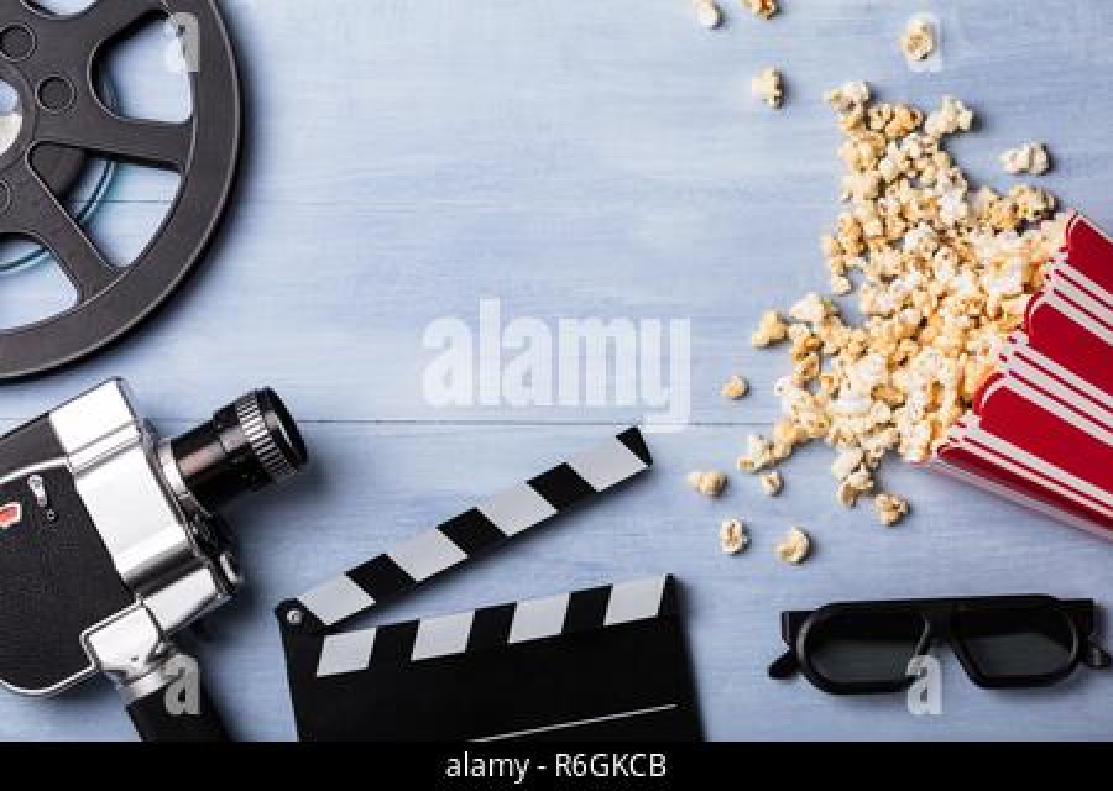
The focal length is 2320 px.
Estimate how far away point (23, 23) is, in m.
1.06
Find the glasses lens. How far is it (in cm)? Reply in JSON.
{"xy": [1017, 641], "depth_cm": 107.3}
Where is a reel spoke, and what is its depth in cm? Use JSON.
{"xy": [122, 137], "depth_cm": 105.9}
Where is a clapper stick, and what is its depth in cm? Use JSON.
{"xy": [495, 643], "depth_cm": 107.3}
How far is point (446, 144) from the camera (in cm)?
108.5
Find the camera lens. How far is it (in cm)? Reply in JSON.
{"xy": [238, 451], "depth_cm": 101.6}
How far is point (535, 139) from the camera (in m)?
1.08
